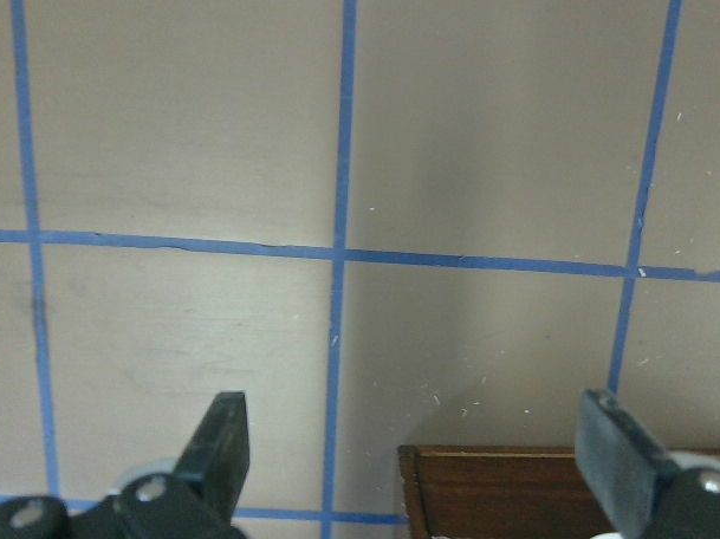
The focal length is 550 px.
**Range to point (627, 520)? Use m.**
Approximately 0.112 m.

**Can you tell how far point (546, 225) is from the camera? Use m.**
Approximately 0.441 m.

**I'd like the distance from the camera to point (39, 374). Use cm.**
Approximately 46.5 cm.

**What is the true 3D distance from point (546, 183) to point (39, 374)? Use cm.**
Approximately 44.3 cm.

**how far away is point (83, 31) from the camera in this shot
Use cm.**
Approximately 40.6 cm.

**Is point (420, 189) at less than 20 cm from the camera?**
No.

